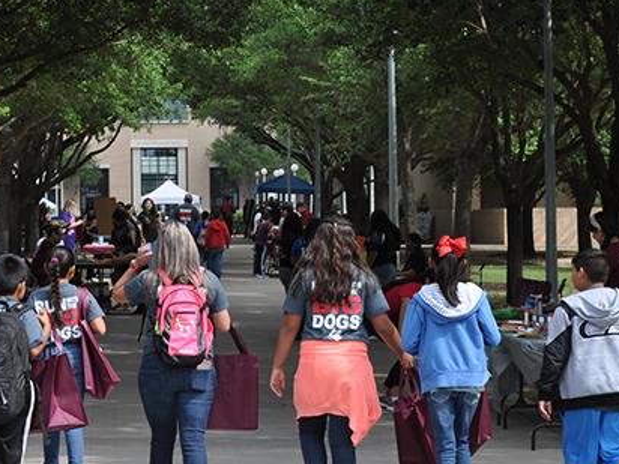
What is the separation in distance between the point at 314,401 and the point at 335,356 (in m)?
0.27

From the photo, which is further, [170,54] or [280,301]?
[170,54]

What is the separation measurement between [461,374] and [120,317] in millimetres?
14742

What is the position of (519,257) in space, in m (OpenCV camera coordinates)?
(3.92, 0.48, 24.00)

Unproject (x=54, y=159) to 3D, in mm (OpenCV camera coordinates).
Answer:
(-9550, -2708, 47235)

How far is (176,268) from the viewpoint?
7086 millimetres

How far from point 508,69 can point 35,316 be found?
13.5 m

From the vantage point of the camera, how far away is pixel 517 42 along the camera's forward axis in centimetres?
1972

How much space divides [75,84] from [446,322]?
23.8 m

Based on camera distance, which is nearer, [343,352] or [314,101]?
[343,352]

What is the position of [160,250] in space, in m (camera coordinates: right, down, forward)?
(-0.85, 0.10, 7.17)

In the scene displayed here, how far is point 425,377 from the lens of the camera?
23.1ft

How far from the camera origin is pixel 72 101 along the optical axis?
3231 centimetres

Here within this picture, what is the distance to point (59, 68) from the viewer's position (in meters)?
25.1

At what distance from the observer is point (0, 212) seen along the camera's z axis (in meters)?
37.1

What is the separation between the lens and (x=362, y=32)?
25.8m

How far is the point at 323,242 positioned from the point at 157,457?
160 centimetres

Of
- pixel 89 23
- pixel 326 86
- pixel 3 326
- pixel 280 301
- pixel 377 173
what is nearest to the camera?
pixel 3 326

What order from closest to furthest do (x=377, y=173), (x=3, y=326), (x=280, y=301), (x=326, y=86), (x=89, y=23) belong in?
(x=3, y=326)
(x=89, y=23)
(x=280, y=301)
(x=326, y=86)
(x=377, y=173)

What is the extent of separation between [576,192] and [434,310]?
30609 mm

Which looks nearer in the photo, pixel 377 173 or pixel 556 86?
pixel 556 86

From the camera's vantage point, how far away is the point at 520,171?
26.5m

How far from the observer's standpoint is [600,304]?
7.10m
